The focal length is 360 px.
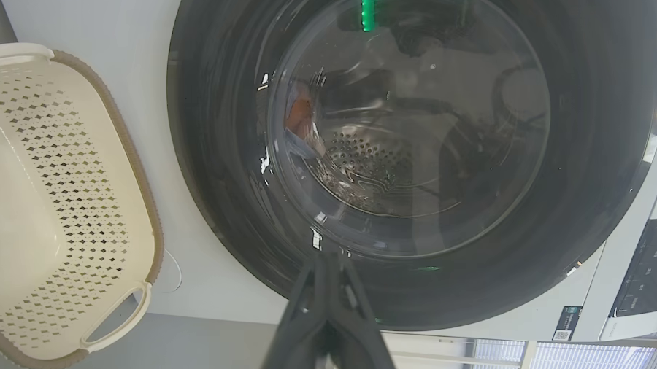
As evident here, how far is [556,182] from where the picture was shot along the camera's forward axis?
1.129 ft

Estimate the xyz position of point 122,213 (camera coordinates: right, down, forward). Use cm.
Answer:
(-26.4, 3.7, 45.8)

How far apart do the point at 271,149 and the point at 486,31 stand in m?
0.252

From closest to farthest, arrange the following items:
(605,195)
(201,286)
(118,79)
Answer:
1. (605,195)
2. (118,79)
3. (201,286)

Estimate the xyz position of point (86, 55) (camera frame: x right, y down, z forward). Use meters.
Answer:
(-0.267, -0.143, 0.397)

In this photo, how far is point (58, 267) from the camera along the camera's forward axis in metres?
0.438

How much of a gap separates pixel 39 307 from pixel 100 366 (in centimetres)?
17.6

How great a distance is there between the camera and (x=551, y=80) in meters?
0.325

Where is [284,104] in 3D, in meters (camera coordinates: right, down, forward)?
(-0.049, -0.089, 0.402)

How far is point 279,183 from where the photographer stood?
42.1 cm

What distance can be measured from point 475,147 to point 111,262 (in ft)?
1.500

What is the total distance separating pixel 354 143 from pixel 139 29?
256mm

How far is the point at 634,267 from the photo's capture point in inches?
14.73

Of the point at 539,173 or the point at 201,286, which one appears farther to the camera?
the point at 201,286

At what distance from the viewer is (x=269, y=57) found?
14.36 inches

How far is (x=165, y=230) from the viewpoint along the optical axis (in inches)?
19.17

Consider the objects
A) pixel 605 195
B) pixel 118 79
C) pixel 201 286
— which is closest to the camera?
pixel 605 195

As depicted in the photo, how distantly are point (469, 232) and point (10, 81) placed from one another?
0.516m

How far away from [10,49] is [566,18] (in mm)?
462

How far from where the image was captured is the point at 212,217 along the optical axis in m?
0.414

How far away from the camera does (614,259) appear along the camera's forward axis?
37.5 cm

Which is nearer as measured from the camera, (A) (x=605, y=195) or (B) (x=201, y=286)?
(A) (x=605, y=195)
